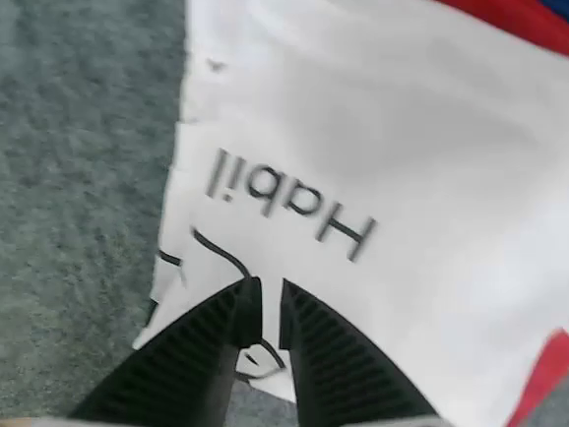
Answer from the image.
Operator: How far from the white shirt at <393, 178> is the red shirt at <549, 376>?
Robot: A string stretched from the red shirt at <549, 376> to the white shirt at <393, 178> would measure 123 mm.
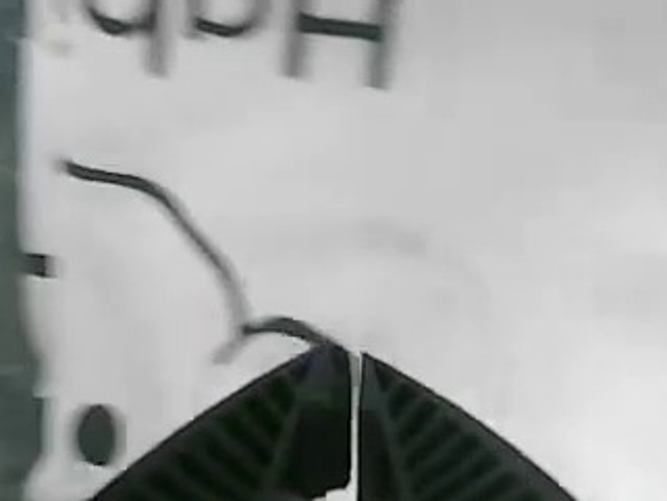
Operator: How far from point <404, 119> is the folded white shirt at <562, 34>?
Robot: A string stretched from the folded white shirt at <562, 34> to point <404, 119> would measure 35 mm.
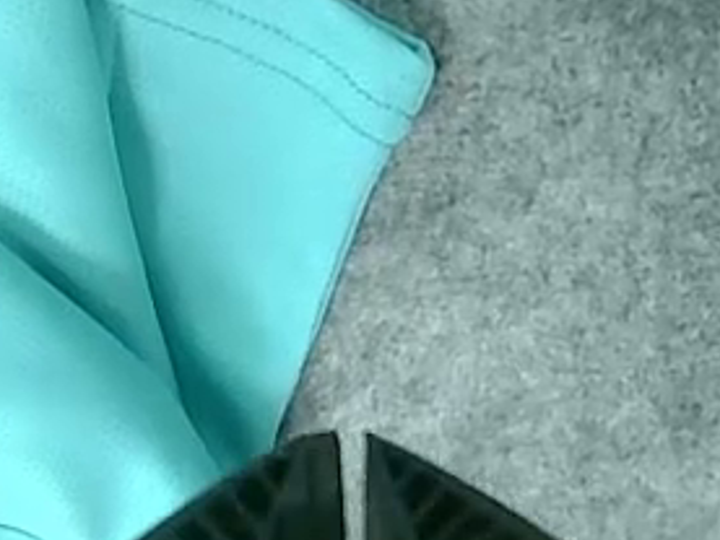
Operator: How far from point <671, 447> is point <349, 364>?
Robot: A string stretched from point <349, 364> to point <671, 447> would measure 55 mm.
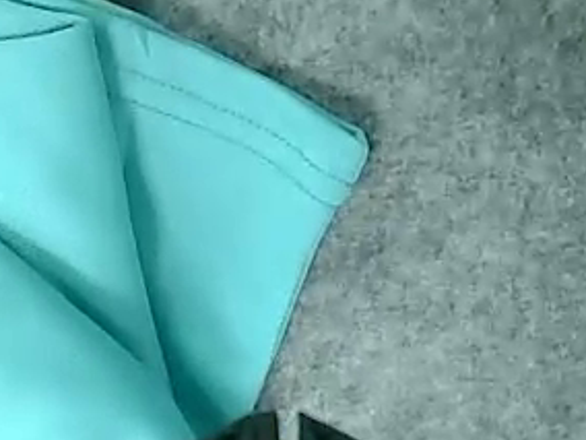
Operator: How far from point <506, 366> is point <172, 331>?
Robot: A string stretched from point <172, 331> to point <506, 366> would measure 72 mm.
